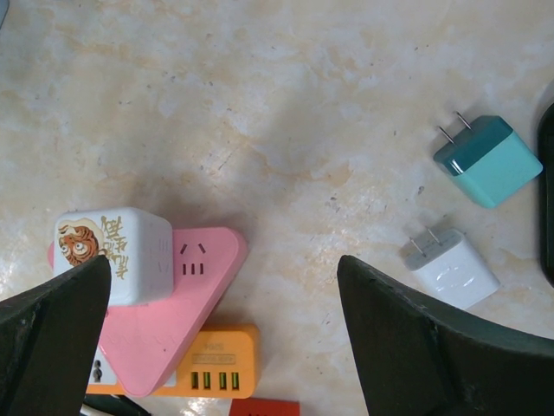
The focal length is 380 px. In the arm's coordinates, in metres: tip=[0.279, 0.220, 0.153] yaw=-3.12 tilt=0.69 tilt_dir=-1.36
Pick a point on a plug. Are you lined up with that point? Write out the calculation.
Plug: pixel (487, 162)
Spot straight below the gripper: (256, 202)
Offset right in the picture ≈ 0.144 m
Offset up in the picture ≈ 0.034 m
Picture right, in the arm's axes = (cos(yaw), sin(yaw)) = (cos(-3.12), sin(-3.12)) = (-1.000, -0.022)
Picture up, in the arm's axes = (-sin(yaw), cos(yaw)) = (0.022, -1.000)
Move = offset right × picture right + offset up × picture up = 0.144 × (-1.000, -0.022) + 0.034 × (0.022, -1.000) = (-0.143, -0.037) m
Goal = tip + move = (0.279, 0.220) + (-0.143, -0.037) = (0.136, 0.183) m
Length of the move = √((-0.143)² + (-0.037)²) = 0.148 m
Lined up (within 0.02 m)? 0.148 ≥ 0.02, so no
